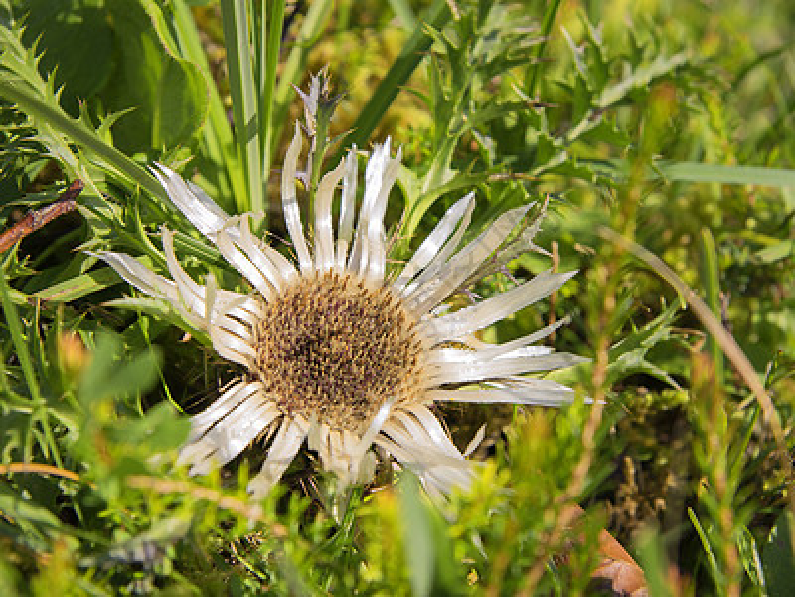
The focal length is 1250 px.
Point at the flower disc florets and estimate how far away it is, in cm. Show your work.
Pixel: (336, 351)
Opposite edges: (255, 335), (420, 365)
Size in the image = sqrt((420 - 255)^2 + (365 - 335)^2) = 168 px
Real size: about 2.8 cm
Depth = focal length * real size / size in the image = 1250 * 2.8 / 168 = 20.8 cm
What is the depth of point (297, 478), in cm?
19.3
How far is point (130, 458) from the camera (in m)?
0.16
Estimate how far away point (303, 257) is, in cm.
21.6
